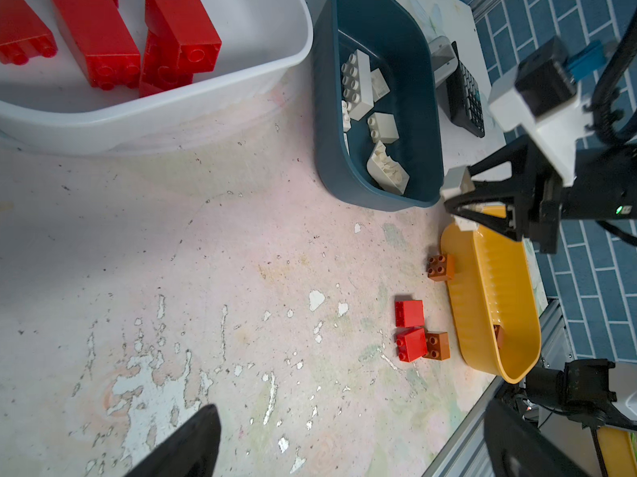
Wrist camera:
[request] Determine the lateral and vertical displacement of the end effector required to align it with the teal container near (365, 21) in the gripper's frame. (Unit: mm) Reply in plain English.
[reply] Jog 23 millimeters to the right and 185 millimeters up.
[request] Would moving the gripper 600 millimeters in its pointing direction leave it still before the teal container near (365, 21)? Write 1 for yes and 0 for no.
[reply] 0
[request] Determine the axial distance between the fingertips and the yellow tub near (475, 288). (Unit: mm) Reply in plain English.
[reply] I'd say 265 millimeters.
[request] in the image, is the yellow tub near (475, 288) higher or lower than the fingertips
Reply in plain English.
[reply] The yellow tub near (475, 288) is higher in the image.
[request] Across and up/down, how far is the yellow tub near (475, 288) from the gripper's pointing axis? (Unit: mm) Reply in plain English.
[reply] To line the gripper up with the yellow tub near (475, 288) in its own frame, it should move 181 millimeters to the right and 125 millimeters down.
